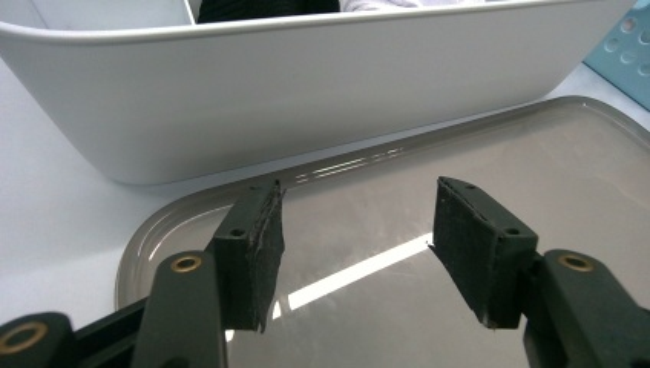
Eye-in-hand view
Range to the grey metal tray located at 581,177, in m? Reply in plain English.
The camera is separated from the grey metal tray located at 581,177 by 0.192 m.
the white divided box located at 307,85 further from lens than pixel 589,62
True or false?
False.
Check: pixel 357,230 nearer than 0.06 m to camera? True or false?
False.
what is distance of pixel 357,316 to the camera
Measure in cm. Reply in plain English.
Seen from the camera, pixel 357,316 lies at a depth of 12.7 cm.
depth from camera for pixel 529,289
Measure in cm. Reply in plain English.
The camera is separated from pixel 529,289 by 6.8 cm.
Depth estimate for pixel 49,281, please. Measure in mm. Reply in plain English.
Along the camera's viewing axis, pixel 49,281 is 120 mm out.
